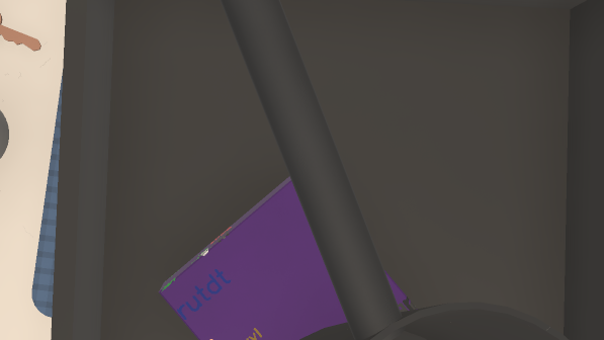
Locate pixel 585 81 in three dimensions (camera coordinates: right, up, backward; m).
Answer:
(0.168, 0.053, -0.541)

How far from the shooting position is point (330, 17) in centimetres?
55.2

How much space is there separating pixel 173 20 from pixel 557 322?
29.8cm

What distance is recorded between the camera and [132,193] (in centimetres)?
53.5

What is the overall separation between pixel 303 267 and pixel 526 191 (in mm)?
164

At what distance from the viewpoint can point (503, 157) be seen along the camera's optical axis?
56.0 centimetres

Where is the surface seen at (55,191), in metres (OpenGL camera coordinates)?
(-0.147, -0.013, -0.533)

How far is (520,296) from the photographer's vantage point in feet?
1.829

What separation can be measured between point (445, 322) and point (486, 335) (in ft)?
0.067

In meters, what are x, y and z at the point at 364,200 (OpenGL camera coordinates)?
(0.038, -0.019, -0.550)

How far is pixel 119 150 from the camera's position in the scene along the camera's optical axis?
21.07 inches

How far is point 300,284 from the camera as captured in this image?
0.480 metres

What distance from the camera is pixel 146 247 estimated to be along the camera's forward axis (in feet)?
1.754

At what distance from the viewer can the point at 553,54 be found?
0.566 m

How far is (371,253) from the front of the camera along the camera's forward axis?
1.200 ft
